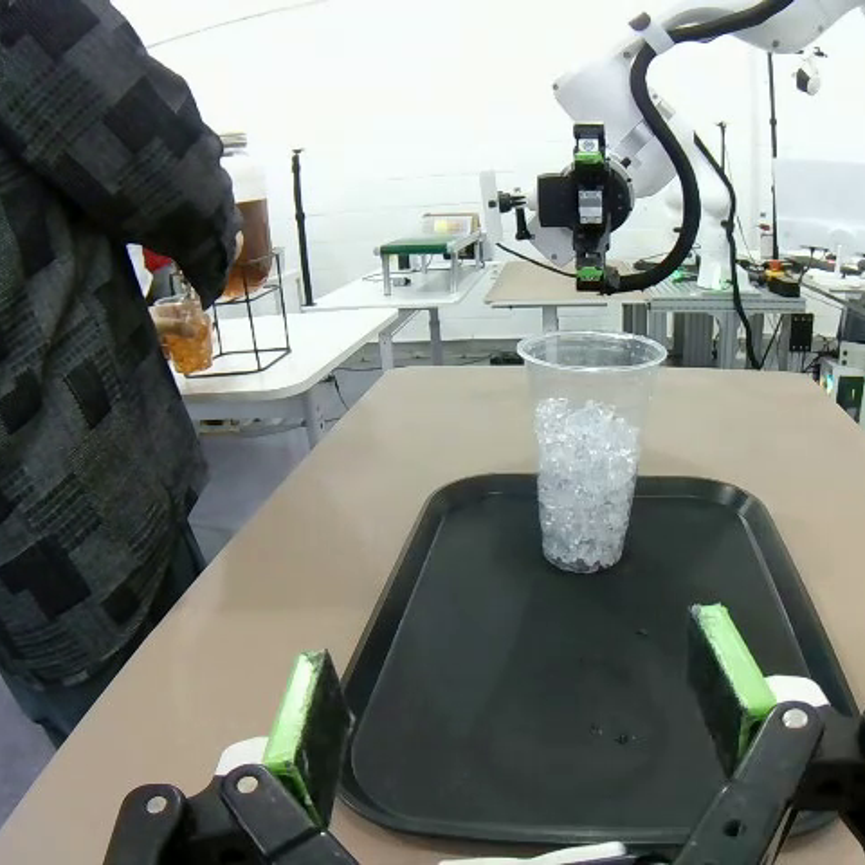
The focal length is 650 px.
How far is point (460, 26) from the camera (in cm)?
315.2
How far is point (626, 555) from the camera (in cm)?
44.7
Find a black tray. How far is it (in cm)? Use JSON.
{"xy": [521, 701], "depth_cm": 32.6}
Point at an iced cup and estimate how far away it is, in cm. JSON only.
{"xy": [590, 379], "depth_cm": 36.8}
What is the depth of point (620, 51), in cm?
61.3
